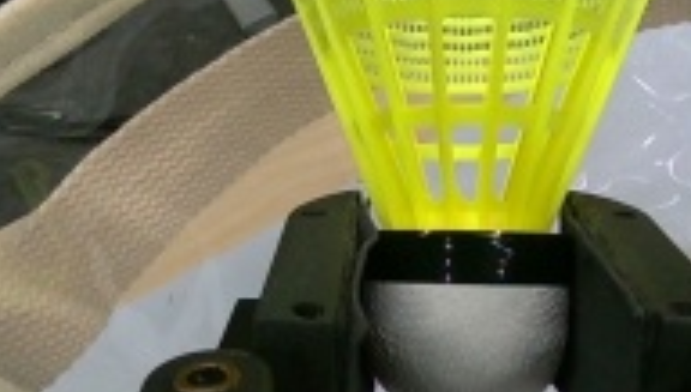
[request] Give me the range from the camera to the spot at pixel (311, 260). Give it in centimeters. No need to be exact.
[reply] about 9 cm
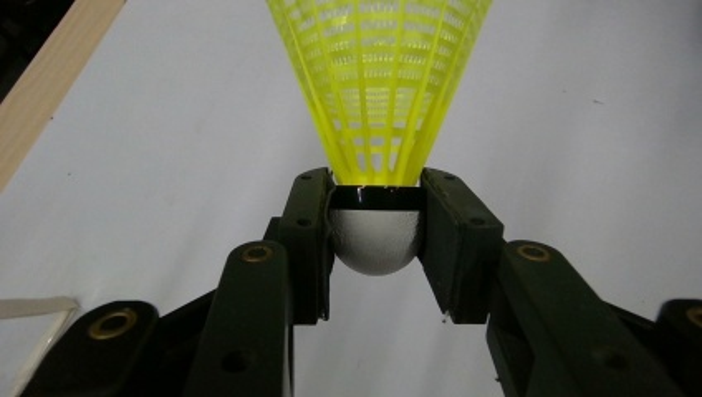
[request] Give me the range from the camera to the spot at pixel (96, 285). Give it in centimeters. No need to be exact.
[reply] about 23 cm
